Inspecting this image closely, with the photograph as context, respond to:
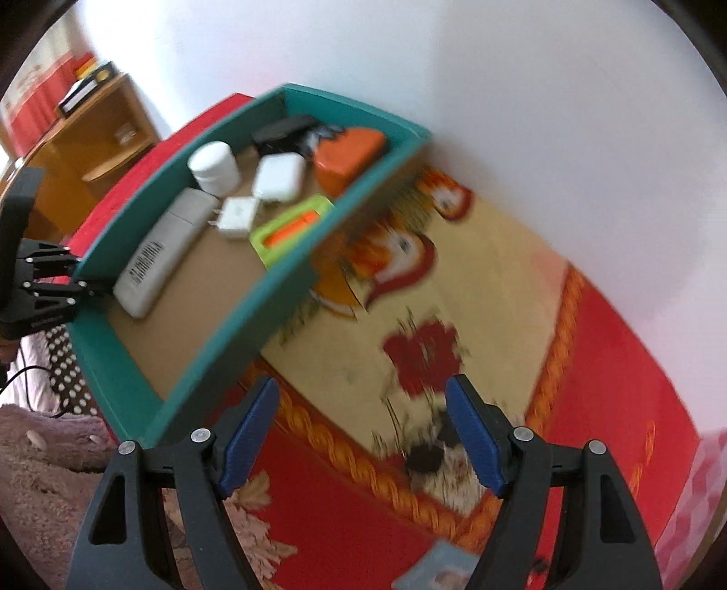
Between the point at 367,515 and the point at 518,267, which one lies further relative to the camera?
the point at 518,267

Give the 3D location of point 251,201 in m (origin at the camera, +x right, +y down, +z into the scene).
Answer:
(-0.093, -0.086, 0.209)

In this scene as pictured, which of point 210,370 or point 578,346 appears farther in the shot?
point 578,346

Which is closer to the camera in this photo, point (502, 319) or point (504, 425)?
point (504, 425)

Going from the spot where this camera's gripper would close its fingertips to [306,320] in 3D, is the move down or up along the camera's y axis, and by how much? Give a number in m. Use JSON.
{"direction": "up", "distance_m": 0.026}

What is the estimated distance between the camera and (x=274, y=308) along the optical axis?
0.165 meters

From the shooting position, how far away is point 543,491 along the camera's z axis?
0.156 feet

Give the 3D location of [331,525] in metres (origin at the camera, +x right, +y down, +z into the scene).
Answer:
(-0.022, 0.148, 0.145)

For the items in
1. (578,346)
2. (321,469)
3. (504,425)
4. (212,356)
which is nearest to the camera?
(504,425)

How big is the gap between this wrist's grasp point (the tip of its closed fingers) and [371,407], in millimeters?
56

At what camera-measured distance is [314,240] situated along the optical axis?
0.158m

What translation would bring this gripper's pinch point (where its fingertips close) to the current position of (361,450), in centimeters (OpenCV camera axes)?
(-0.3, 5.8, 3.7)

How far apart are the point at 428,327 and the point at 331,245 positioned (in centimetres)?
8.8

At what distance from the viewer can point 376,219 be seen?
226mm

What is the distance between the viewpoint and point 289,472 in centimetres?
15.8

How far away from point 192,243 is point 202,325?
0.079 meters

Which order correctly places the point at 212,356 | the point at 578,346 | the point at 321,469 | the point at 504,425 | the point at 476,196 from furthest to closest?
the point at 476,196 → the point at 578,346 → the point at 321,469 → the point at 212,356 → the point at 504,425

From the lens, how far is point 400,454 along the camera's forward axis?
0.165 meters

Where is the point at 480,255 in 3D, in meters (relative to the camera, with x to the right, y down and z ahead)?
(0.097, -0.041, 0.218)

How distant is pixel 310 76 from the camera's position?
0.769 ft

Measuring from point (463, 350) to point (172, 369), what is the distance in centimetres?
22.1

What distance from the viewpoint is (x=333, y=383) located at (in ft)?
0.594

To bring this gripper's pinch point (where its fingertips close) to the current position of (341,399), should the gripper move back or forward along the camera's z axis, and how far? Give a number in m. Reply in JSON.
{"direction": "forward", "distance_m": 0.048}

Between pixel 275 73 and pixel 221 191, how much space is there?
19.0 cm

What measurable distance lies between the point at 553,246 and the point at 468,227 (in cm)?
9.0

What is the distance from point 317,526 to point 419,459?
0.277 feet

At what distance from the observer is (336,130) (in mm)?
211
